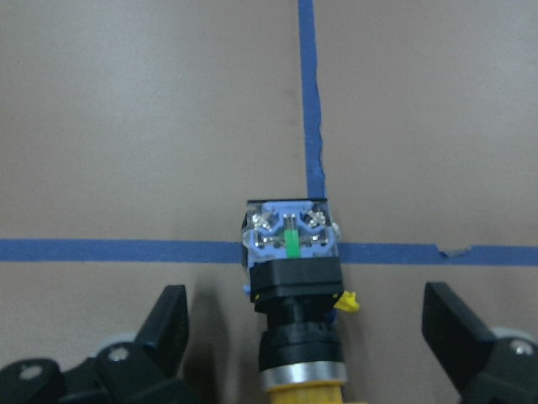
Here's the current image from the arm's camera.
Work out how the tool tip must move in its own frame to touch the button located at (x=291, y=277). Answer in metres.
Left by 0.006 m, up by 0.016 m, back by 0.018 m.
